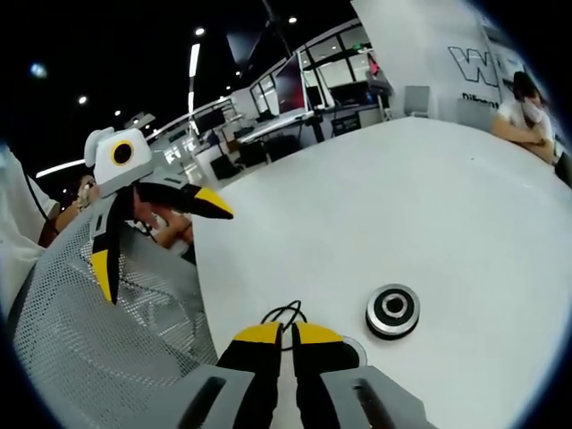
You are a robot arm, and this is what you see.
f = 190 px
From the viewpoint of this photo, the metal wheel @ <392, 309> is 112 millimetres away.
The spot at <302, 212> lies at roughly 285 millimetres from the camera.
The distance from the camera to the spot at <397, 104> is 1703 millimetres.
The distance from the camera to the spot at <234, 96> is 4188 millimetres.
